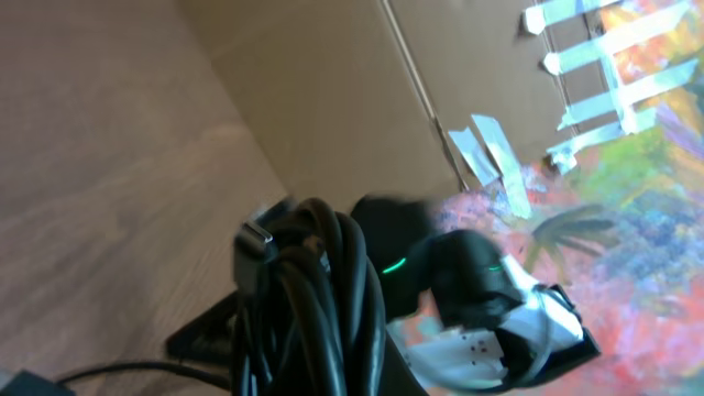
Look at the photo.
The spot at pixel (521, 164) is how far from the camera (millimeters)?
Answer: approx. 944 millimeters
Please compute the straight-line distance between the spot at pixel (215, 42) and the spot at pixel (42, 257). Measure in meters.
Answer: approx. 0.679 meters
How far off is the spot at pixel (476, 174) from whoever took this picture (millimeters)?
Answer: approx. 956 millimeters
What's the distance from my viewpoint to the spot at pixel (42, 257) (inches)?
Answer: approx. 13.4 inches
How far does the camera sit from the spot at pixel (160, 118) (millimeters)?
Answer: approx. 599 millimeters
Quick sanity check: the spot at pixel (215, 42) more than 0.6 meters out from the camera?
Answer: yes
